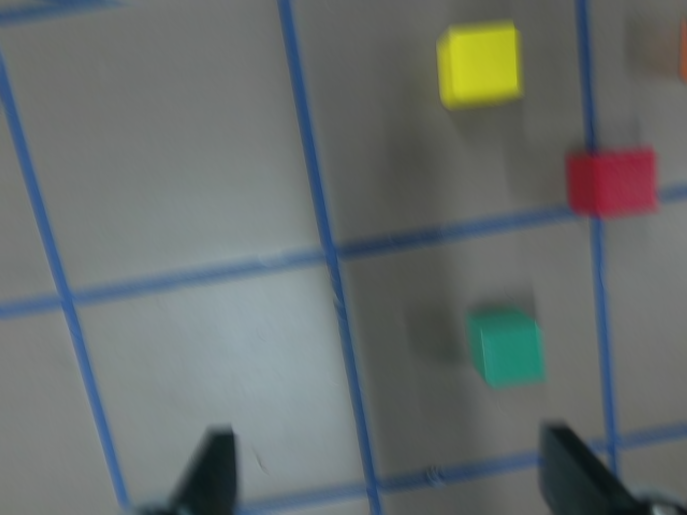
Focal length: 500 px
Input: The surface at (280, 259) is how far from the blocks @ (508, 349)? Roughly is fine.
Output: ~0.21 meters.
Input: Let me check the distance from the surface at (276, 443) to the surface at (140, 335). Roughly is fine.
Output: ~0.16 meters.
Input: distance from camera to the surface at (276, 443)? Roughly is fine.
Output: ~0.48 meters.
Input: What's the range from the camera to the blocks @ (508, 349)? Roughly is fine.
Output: ~0.42 meters.
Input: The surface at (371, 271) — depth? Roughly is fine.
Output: ~0.45 meters.
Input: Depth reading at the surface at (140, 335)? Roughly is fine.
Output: ~0.45 meters.
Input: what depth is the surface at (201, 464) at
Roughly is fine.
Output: ~0.12 meters.
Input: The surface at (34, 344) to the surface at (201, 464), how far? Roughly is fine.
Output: ~0.41 meters.
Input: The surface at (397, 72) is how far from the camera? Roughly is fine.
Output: ~0.42 meters.
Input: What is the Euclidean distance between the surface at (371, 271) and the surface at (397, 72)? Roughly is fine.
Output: ~0.17 meters.
